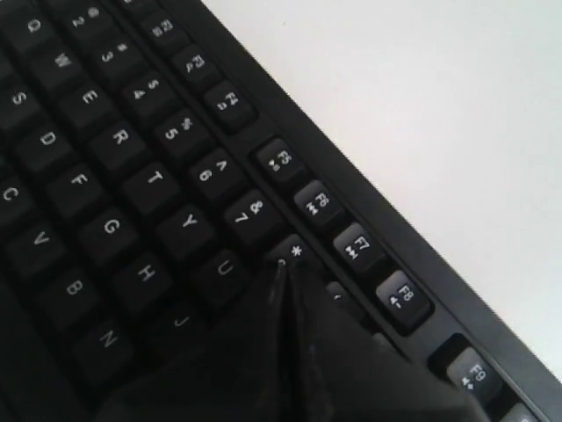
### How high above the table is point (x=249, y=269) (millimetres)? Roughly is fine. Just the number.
24

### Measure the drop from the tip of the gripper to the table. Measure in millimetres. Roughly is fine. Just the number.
33

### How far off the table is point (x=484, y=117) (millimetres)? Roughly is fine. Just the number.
0

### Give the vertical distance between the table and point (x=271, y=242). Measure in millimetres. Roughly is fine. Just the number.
24

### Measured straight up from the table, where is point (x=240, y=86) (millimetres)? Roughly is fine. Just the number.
23

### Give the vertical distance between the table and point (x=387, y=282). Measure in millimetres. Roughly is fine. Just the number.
25

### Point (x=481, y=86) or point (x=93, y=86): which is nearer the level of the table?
point (x=481, y=86)

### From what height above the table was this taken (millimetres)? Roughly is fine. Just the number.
158

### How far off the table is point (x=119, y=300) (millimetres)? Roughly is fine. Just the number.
24

